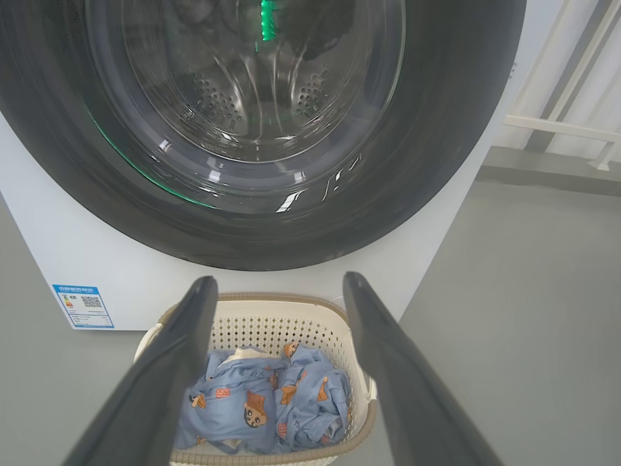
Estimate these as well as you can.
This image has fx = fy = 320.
Q: What distance separates the point at (486, 210) from the camera?
A: Close to 1115 millimetres.
Q: Quick one: depth of the point at (503, 277)?
A: 835 millimetres or so.
Q: Estimate depth: the point at (267, 163).
A: I'd say 401 millimetres.
Q: Quick check: how far is the point at (267, 163) from the point at (368, 208)?
A: Just about 138 millimetres.
Q: The point at (222, 193) is how far from the camera?
A: It's roughly 383 millimetres from the lens.
Q: checking depth order, the point at (440, 336) or the point at (368, 208) nearer the camera?
A: The point at (368, 208), it seems.
Q: How far is the point at (413, 440) from me, looking through this camera?
A: I'd estimate 65 millimetres.
